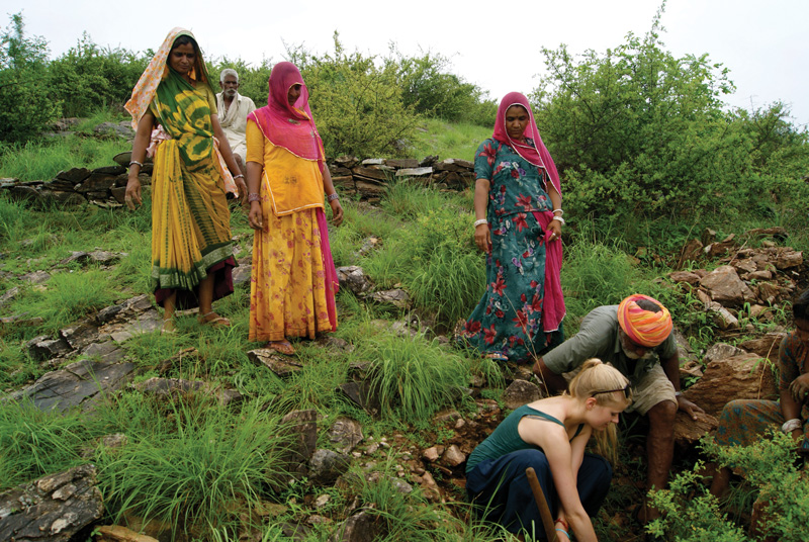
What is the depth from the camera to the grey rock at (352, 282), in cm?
452.3
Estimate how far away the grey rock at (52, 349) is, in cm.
362.1
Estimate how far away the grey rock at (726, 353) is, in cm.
362.7
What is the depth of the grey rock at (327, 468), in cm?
255.9
